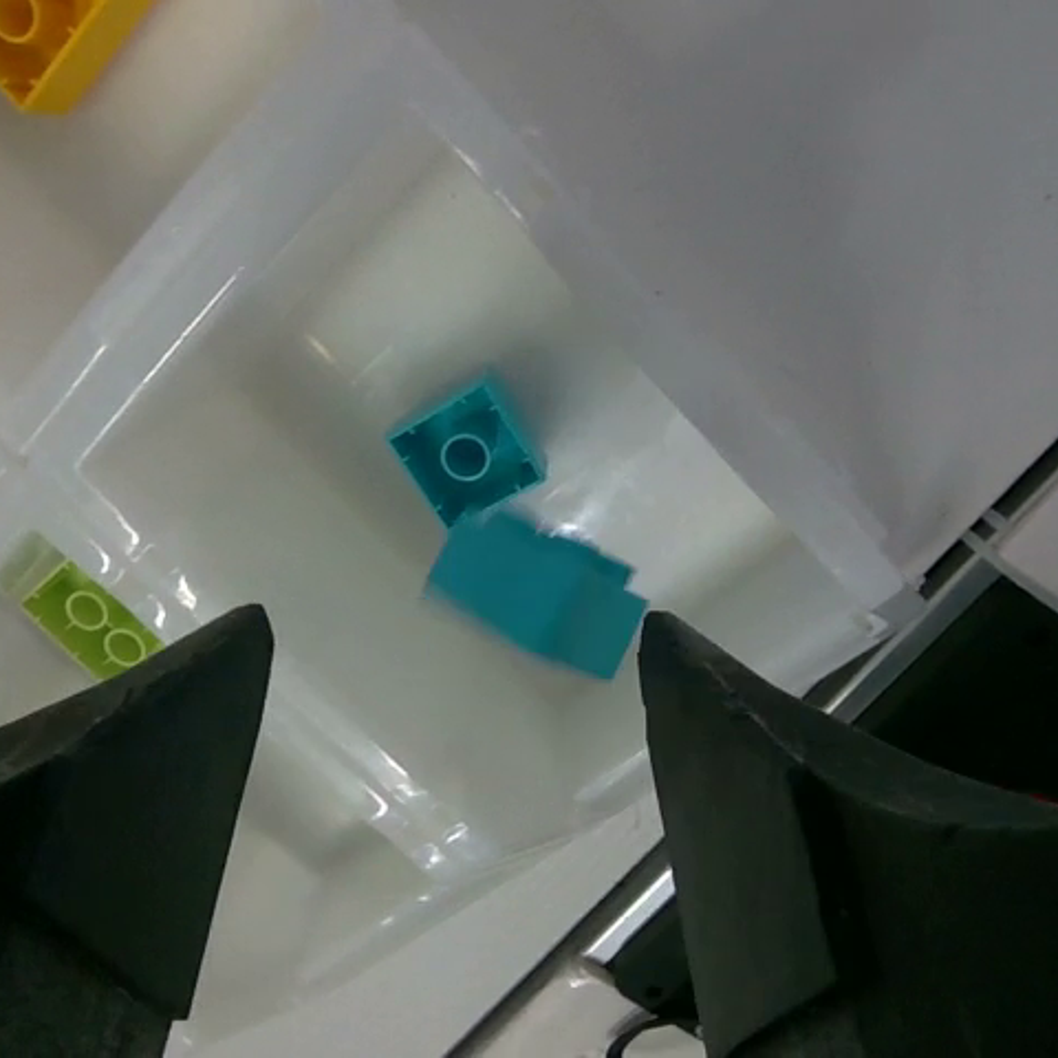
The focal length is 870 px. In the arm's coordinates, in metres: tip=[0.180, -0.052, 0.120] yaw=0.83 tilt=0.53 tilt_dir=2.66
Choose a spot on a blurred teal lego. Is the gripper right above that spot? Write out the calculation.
Blurred teal lego: pixel (532, 591)
Going straight down, the gripper lands at: (503, 508)
Error right in the picture ≈ 0.008 m
Error up in the picture ≈ -0.017 m
Picture right, in the arm's axes = (cos(yaw), sin(yaw)) = (cos(0.83), sin(0.83)) = (0.675, 0.738)
Picture up, in the arm's axes = (-sin(yaw), cos(yaw)) = (-0.738, 0.675)
Move = error right × picture right + error up × picture up = 0.008 × (0.675, 0.738) + (-0.017) × (-0.738, 0.675) = (0.018, -0.006) m
Target = tip + move = (0.180, -0.052) + (0.018, -0.006) = (0.198, -0.058) m
Length of the move = √(0.018² + (-0.006)²) = 0.019 m
Lined up (within 0.02 m)? 0.019 < 0.02, so yes
